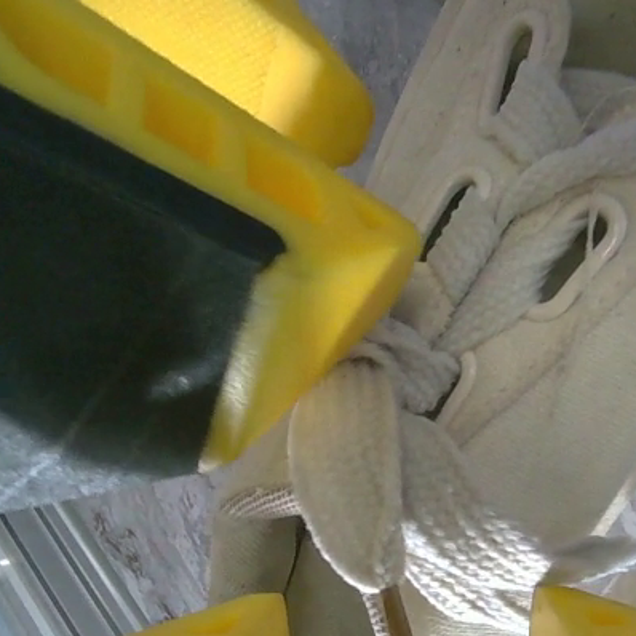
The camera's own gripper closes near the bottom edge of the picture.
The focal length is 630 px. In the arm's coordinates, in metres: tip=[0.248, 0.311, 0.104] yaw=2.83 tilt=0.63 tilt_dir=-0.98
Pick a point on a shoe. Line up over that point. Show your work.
Shoe: at (630, 195)
Spot straight below the gripper: (437, 598)
Offset right in the picture ≈ 0.026 m
Offset up in the picture ≈ 0.064 m
Picture right, in the arm's axes = (cos(yaw), sin(yaw)) = (cos(2.83), sin(2.83)) = (-0.952, 0.307)
Picture up, in the arm's axes = (-sin(yaw), cos(yaw)) = (-0.307, -0.952)
Move = offset right * picture right + offset up * picture up = 0.026 * (-0.952, 0.307) + 0.064 * (-0.307, -0.952) = (-0.044, -0.053) m
Target = tip + move = (0.248, 0.311) + (-0.044, -0.053) = (0.204, 0.258) m
Length of the move = sqrt((-0.044)^2 + (-0.053)^2) = 0.069 m
Lined up already (within 0.02 m)? 0.069 >= 0.02, so no
